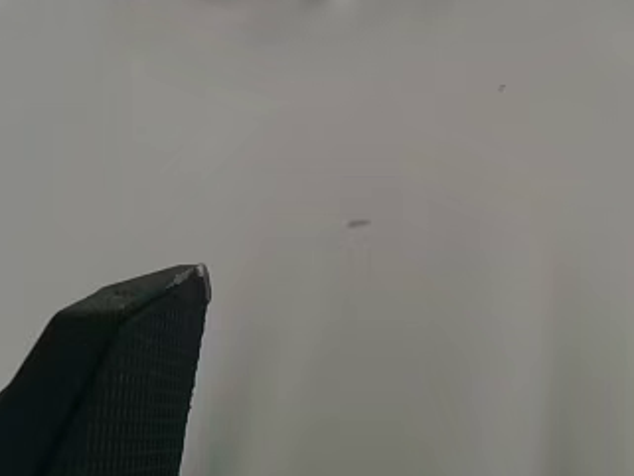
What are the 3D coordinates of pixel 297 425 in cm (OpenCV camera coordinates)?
(-0.4, 4.5, 18.6)

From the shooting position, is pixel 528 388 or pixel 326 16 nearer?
pixel 528 388

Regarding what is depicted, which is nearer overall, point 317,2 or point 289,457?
point 289,457

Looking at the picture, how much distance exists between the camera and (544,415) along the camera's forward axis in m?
0.180

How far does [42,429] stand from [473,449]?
0.130 m

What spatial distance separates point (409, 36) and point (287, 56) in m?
0.045

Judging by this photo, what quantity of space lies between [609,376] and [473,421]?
0.118 ft

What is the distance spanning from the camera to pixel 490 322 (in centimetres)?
19.9

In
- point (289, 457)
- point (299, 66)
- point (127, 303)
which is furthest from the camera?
point (299, 66)

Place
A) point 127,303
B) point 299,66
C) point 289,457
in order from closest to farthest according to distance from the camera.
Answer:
point 127,303, point 289,457, point 299,66

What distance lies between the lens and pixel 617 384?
183 millimetres

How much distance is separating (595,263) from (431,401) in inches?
2.43

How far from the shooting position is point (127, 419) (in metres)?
0.076

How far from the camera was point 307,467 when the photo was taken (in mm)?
179

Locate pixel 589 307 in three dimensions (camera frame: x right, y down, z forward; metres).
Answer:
(0.071, 0.018, 0.198)

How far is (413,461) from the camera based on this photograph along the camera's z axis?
177 millimetres

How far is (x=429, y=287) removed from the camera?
0.683 feet

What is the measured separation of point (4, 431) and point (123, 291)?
2.6cm

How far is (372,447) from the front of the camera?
181 millimetres

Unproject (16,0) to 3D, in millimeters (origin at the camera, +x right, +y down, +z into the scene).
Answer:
(-119, -95, 323)

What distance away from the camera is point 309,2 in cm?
30.4
